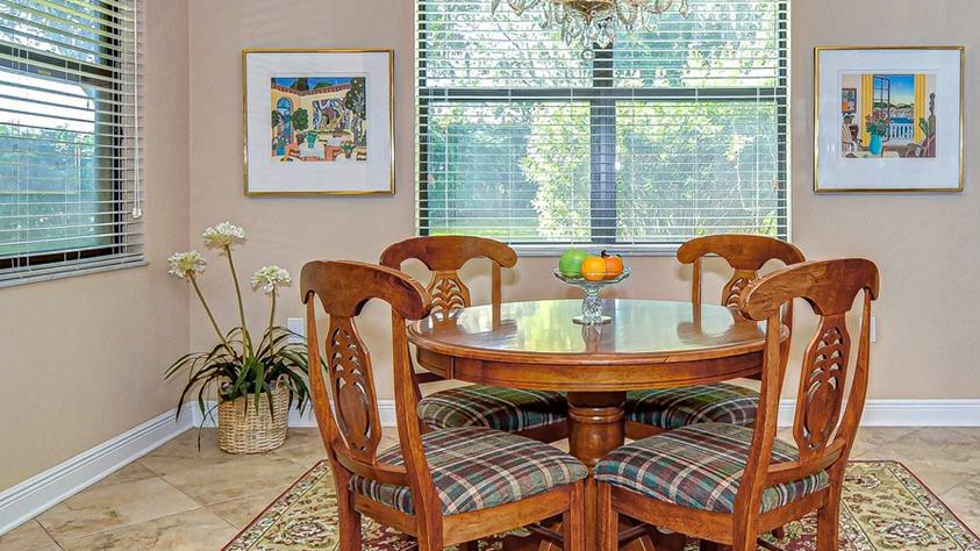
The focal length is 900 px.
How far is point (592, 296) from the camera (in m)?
2.70
